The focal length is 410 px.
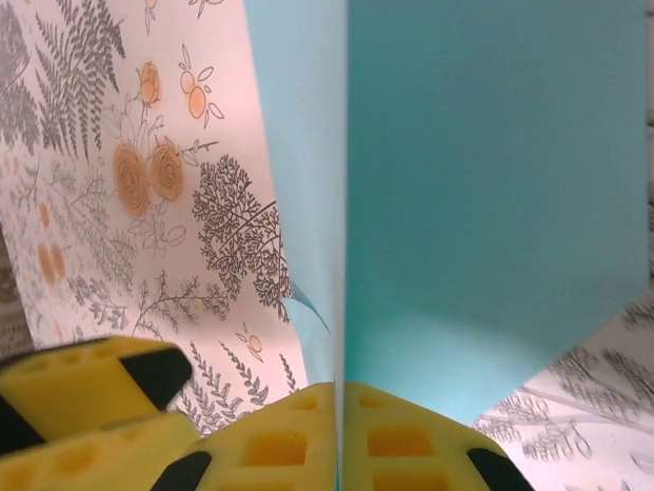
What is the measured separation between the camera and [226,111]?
15.5 centimetres

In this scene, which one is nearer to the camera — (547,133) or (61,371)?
(547,133)

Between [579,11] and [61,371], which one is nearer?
[579,11]

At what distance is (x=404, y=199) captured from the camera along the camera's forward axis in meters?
0.11

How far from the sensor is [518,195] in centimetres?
8.9

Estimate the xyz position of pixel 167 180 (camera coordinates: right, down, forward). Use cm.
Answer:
(-7.5, -3.1, 19.5)

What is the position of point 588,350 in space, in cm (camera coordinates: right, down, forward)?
(5.8, 2.3, 9.0)

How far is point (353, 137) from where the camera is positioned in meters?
0.12

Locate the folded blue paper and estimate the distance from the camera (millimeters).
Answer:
(488, 182), 93 millimeters

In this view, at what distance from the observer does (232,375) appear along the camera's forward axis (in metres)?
0.20

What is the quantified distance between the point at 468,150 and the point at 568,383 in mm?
59

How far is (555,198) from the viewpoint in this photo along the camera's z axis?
84mm

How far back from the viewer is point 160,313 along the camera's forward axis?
232 millimetres

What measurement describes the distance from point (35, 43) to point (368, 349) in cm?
30.2

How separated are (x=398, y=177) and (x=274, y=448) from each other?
0.233 ft

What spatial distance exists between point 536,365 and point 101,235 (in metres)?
0.26

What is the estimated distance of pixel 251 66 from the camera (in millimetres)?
141
